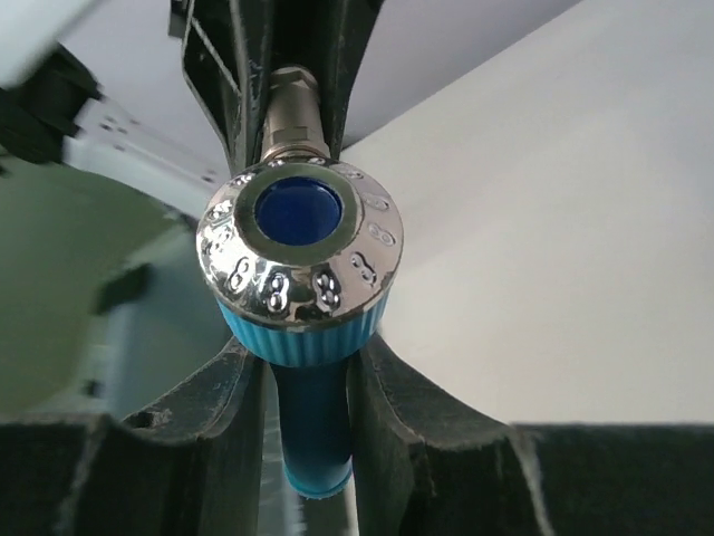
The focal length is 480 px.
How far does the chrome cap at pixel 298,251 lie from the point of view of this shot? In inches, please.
The camera is 3.4 inches from the chrome cap at pixel 298,251.
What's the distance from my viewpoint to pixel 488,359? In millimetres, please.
Roughly 453 millimetres from the viewpoint.
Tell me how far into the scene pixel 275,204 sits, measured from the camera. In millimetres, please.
I'd estimate 95 millimetres.
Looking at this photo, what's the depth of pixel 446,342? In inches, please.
About 19.0 inches.
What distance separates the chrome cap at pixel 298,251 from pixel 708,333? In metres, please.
Just about 0.399 metres.
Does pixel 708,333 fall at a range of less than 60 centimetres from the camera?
Yes
